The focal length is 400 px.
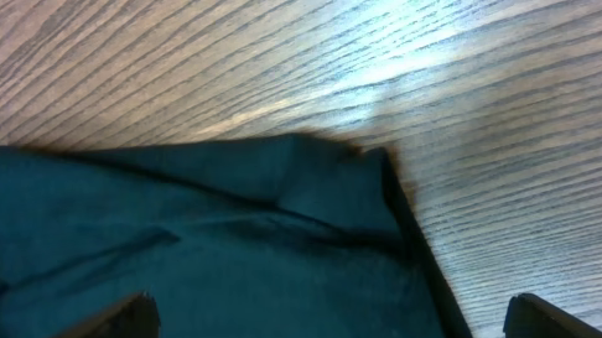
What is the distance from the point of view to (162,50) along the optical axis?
0.813 ft

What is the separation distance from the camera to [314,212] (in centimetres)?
23.2

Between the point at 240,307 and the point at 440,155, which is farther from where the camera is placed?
the point at 240,307

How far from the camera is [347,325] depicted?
0.823 ft

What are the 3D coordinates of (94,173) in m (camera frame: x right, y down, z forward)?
(-0.136, 0.003, 0.276)

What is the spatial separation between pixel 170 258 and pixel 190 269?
0.051 ft

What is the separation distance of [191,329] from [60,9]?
232mm

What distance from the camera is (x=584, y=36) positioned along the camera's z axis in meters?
0.17

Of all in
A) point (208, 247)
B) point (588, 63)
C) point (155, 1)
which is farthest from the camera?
point (208, 247)

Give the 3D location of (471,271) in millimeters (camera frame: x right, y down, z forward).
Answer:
(96, 58, 220)

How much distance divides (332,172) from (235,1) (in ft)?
0.35

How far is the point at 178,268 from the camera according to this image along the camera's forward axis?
0.28 meters

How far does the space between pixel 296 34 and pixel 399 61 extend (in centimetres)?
5.7

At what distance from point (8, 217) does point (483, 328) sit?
1.095ft

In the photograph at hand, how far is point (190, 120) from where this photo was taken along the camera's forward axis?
0.837 ft

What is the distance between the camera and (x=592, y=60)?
173 millimetres

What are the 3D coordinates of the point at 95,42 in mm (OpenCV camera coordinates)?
(-129, -80, 263)

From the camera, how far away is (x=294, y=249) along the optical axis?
9.55 inches

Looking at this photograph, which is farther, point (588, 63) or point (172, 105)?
point (172, 105)

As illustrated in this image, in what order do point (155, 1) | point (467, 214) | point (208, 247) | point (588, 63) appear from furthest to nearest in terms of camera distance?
point (208, 247) → point (155, 1) → point (467, 214) → point (588, 63)

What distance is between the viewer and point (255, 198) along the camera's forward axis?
0.812ft

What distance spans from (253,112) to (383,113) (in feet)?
0.25

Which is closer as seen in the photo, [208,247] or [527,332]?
[527,332]
